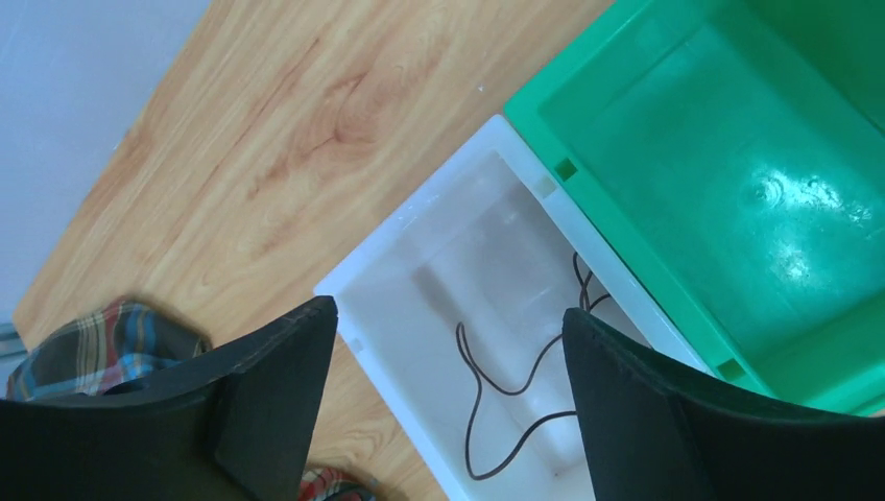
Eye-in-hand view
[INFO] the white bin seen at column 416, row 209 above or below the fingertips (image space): above
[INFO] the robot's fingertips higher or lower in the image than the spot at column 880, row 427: higher
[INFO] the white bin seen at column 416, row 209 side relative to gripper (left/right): left
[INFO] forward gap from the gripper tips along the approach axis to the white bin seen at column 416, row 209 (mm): 55
